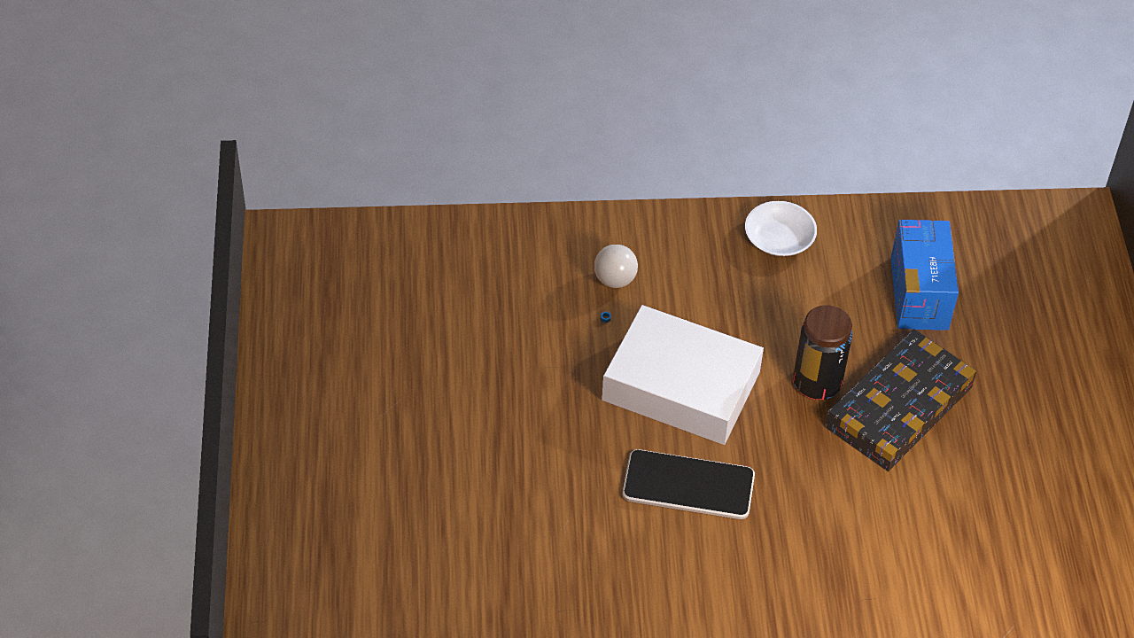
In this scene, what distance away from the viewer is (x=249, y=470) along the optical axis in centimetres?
261.2

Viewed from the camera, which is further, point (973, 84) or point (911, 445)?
point (973, 84)

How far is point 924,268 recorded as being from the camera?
8.971 feet

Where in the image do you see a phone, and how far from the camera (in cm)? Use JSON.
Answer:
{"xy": [688, 484], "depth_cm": 260.5}

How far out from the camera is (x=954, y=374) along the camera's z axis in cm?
268.2

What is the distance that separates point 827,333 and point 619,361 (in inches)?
10.23

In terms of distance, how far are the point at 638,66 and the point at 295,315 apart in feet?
5.476

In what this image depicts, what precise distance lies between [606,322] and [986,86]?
5.765ft

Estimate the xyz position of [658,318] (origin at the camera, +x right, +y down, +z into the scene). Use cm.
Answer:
(11.6, -0.1, 270.7)

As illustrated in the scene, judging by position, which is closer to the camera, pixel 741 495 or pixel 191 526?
pixel 741 495

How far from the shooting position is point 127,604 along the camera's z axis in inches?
137.27

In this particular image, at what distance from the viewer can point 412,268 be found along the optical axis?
2.817 meters

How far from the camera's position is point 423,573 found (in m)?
2.527

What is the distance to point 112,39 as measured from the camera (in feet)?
14.090

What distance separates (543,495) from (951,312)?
58.3cm

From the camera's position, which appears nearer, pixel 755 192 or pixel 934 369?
pixel 934 369

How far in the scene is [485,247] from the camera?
284.2cm

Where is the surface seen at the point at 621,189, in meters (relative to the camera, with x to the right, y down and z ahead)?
(0.103, -0.246, 4.075)
